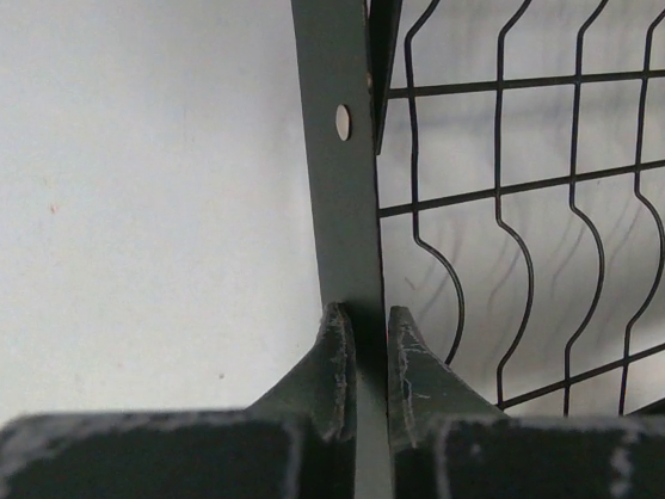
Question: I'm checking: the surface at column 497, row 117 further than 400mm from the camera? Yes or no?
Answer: no

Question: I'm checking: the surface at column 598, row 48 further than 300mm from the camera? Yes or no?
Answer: no

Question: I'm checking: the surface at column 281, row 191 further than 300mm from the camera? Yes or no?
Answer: no

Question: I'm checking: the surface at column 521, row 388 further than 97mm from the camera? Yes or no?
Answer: yes

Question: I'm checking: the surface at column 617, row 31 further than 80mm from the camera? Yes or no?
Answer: yes

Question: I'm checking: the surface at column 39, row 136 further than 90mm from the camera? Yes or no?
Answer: yes

